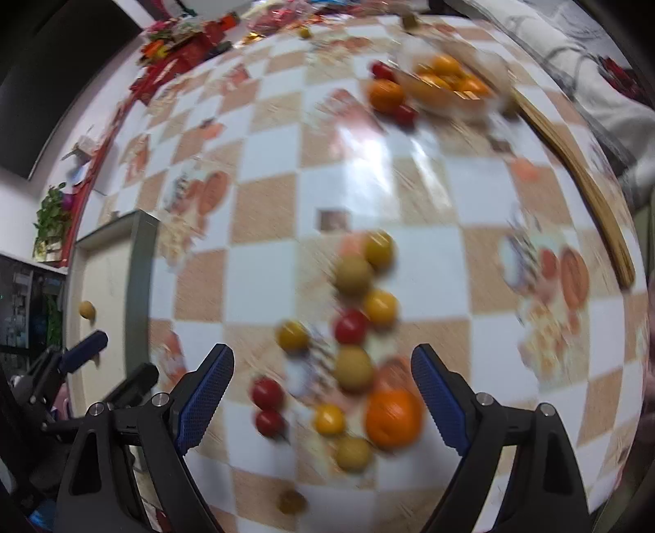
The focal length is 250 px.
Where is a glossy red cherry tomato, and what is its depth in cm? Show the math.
Position in the image: (351, 326)
Opposite edges: (350, 344), (352, 309)
Size in the image = sqrt((352 - 350)**2 + (344 - 309)**2) = 35 px
True size ~ 2.2 cm
Depth = focal length * true size / size in the image = 250 * 2.2 / 35 = 15.7 cm
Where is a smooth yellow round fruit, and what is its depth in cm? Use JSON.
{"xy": [328, 417], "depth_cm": 14.7}
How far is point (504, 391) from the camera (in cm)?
13.1
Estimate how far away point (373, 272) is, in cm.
17.6
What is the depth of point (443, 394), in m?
0.076
